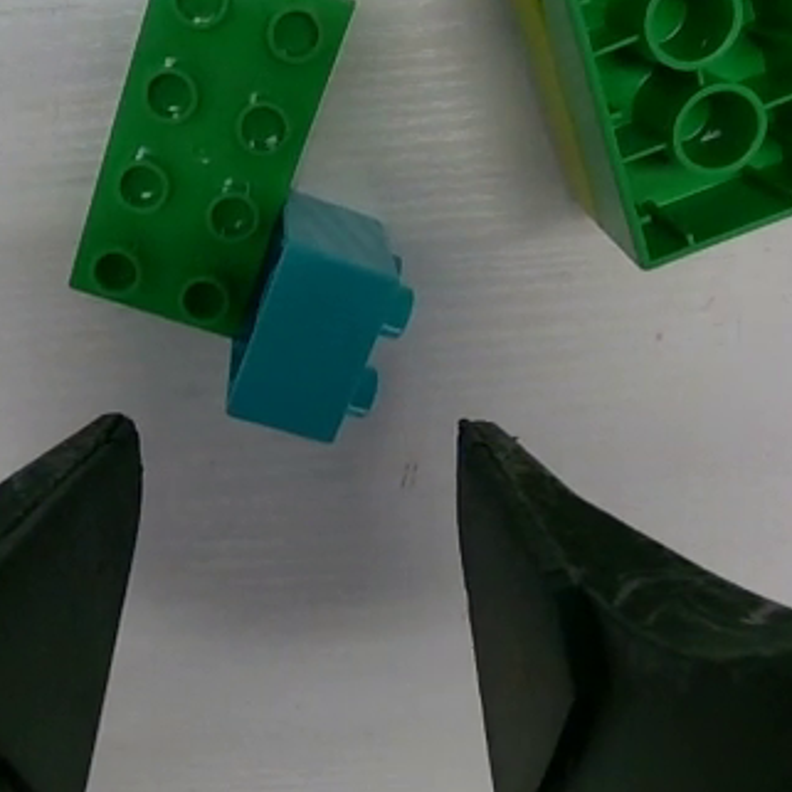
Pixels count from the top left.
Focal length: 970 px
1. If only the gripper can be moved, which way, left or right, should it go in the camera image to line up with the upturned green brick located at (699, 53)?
Right
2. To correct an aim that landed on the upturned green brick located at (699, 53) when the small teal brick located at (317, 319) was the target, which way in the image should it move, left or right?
Left
